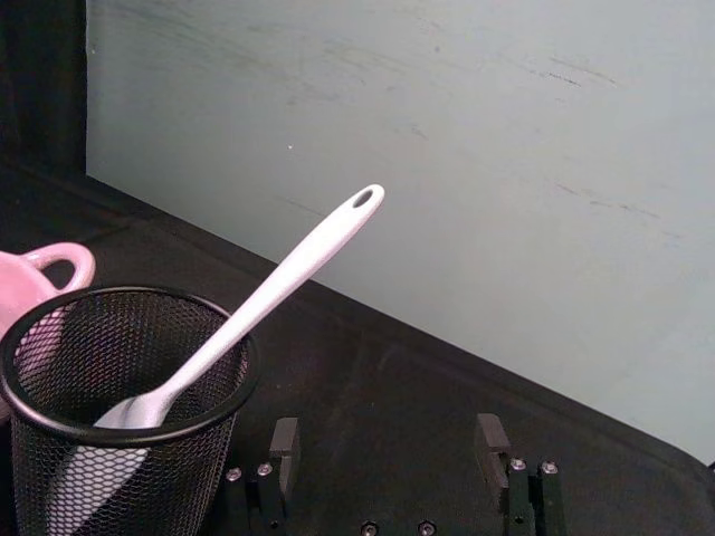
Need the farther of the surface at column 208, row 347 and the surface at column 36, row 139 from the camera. The surface at column 36, row 139 lies farther out.
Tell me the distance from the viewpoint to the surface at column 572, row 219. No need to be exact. 643 millimeters or so.
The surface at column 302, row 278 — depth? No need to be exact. Estimated at 192 millimeters.
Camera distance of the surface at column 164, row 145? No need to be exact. 806 millimeters from the camera.
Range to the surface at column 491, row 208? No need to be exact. The depth is 673 millimeters.
